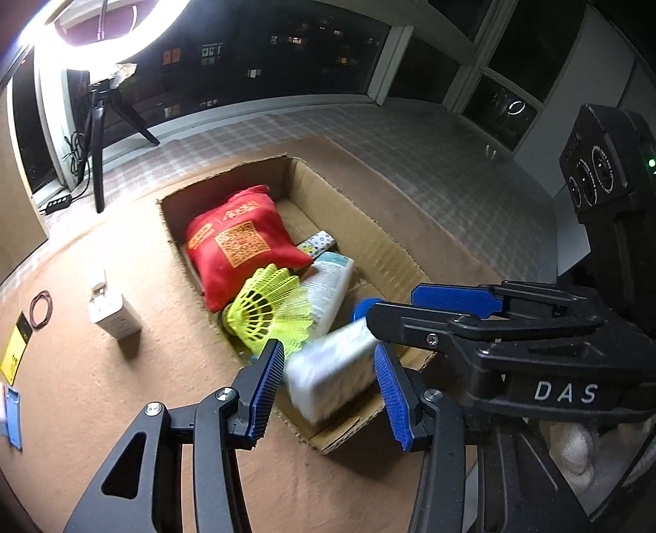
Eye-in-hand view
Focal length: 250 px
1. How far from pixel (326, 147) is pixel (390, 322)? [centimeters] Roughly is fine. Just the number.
42
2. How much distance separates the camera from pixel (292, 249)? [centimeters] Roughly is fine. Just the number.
24
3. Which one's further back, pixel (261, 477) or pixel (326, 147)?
pixel (326, 147)
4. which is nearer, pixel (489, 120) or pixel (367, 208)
pixel (367, 208)
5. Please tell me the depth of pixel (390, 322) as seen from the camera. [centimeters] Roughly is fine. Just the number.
12
